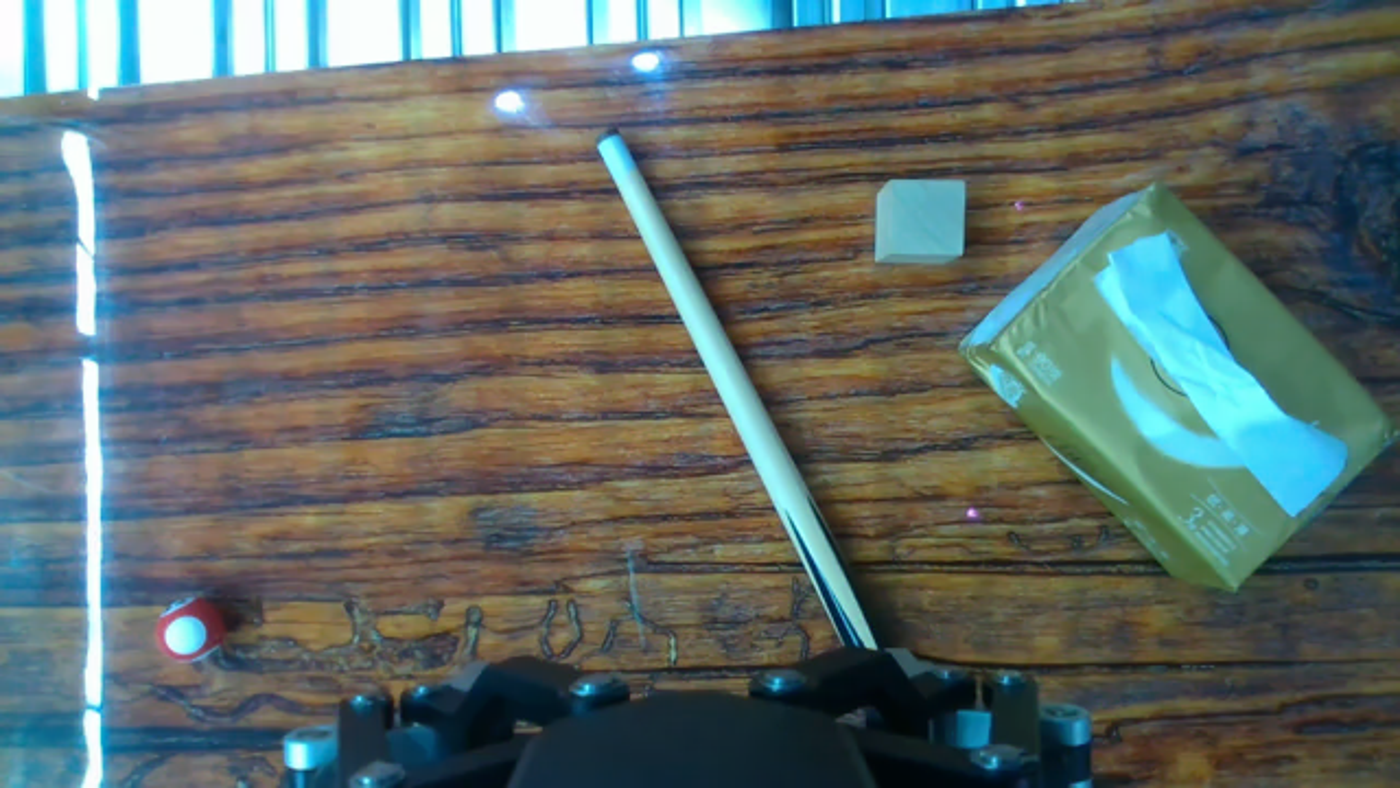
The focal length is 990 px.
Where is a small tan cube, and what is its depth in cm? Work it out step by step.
Location: (922, 206)
Opposite edges: (876, 221), (963, 221)
Size in pixels = 963 - 876 = 87 px
True size: about 3.5 cm
Depth = focal length * true size / size in pixels = 990 * 3.5 / 87 = 39.8 cm
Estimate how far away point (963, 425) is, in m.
0.43
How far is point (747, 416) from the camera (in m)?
0.41
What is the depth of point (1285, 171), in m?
0.43
